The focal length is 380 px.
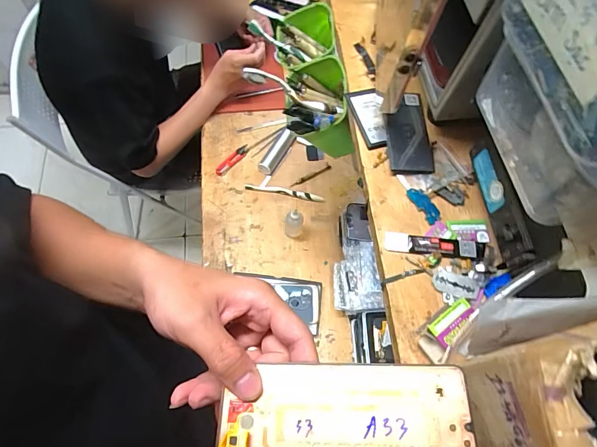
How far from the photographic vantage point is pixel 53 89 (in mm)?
781

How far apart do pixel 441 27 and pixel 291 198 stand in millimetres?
483

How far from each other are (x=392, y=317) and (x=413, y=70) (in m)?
0.233

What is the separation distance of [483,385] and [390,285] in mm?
126

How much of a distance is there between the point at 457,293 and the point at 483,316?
75 millimetres

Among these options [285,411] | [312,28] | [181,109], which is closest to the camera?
[285,411]

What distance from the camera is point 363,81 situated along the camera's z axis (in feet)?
1.521

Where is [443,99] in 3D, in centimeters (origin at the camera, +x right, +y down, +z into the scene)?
(15.3, -13.1, 40.0)

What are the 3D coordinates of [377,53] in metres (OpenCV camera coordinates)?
(0.100, -0.215, 0.481)

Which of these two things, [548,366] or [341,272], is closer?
[548,366]

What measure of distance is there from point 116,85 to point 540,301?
717 mm

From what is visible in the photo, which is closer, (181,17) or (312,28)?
(312,28)

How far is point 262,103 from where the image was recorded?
906mm

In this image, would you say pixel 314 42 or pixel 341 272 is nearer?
pixel 314 42

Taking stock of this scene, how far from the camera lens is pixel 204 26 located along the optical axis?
1.006 metres

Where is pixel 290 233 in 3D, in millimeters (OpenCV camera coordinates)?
(-17, 22, 797)

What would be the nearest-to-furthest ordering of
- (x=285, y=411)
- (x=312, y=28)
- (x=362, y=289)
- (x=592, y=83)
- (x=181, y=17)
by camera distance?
1. (x=592, y=83)
2. (x=285, y=411)
3. (x=312, y=28)
4. (x=362, y=289)
5. (x=181, y=17)

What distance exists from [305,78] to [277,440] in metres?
0.444

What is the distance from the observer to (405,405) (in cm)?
23.5

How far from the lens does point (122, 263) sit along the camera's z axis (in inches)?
11.69

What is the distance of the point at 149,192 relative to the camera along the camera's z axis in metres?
1.097

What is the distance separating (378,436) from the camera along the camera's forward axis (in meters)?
0.229

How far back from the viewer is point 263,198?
2.715ft
